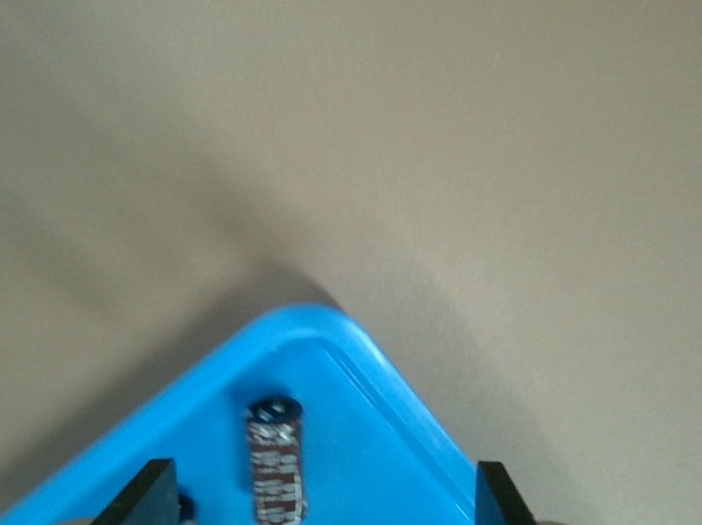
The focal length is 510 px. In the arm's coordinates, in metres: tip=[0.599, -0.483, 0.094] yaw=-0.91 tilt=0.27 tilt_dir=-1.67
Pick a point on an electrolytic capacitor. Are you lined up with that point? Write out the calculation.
Electrolytic capacitor: pixel (273, 421)
Going straight down, the gripper lands at: (298, 365)
Offset right in the image ~ -0.015 m
Offset up in the image ~ -0.020 m
Image right, in the arm's axes = (cos(yaw), sin(yaw)) = (cos(-0.91), sin(-0.91)) = (0.614, -0.790)
Image up, in the arm's axes = (-sin(yaw), cos(yaw)) = (0.790, 0.614)
Move = offset right * image right + offset up * image up = -0.015 * (0.614, -0.790) + (-0.020) * (0.790, 0.614) = (-0.025, 0.000) m
Goal = tip + move = (0.599, -0.483) + (-0.025, 0.000) = (0.574, -0.483) m
Distance to move = sqrt((-0.025)**2 + 0.000**2) = 0.025 m
Lined up (within 0.02 m)? 0.025 >= 0.02, so no
